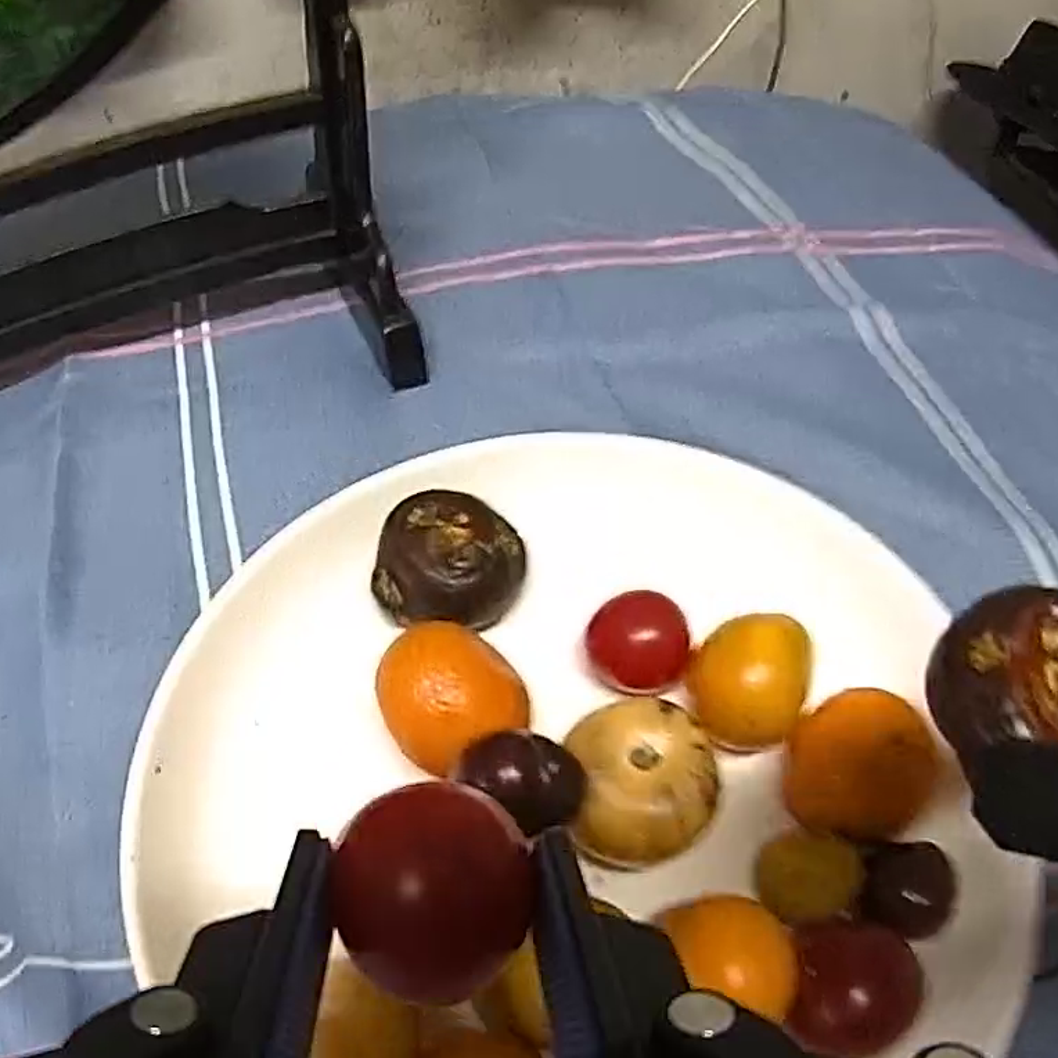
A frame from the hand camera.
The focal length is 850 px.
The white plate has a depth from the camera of 250 mm.
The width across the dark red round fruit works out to 29 mm.
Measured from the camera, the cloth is 355 mm away.
